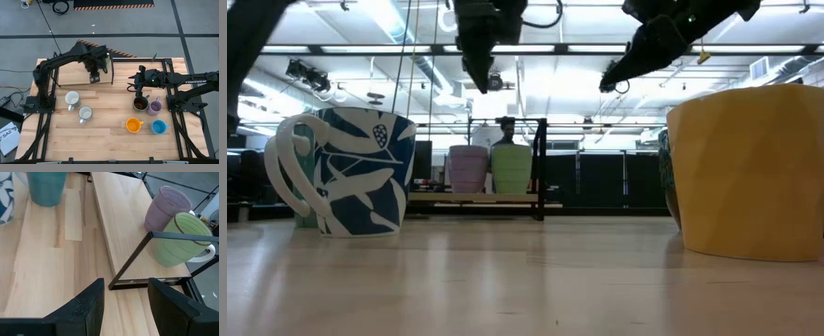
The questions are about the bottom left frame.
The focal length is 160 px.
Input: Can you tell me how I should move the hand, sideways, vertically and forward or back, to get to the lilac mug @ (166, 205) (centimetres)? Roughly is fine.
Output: 11 cm to the right, then 3 cm up, then 27 cm forward
